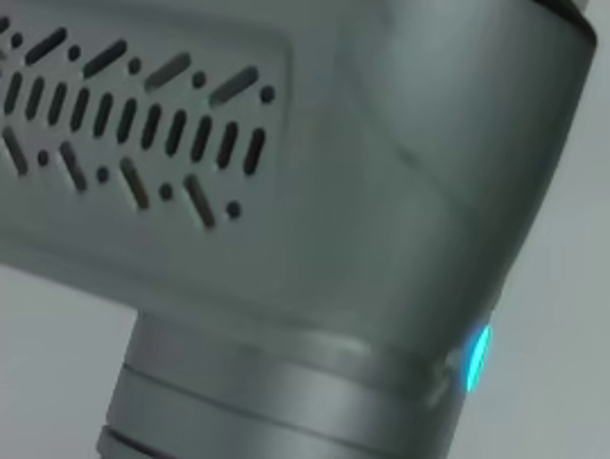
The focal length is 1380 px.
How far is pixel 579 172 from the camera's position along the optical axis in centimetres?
63.9

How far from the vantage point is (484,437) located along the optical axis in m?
0.561

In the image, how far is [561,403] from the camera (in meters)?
0.566

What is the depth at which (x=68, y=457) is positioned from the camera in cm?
57.4
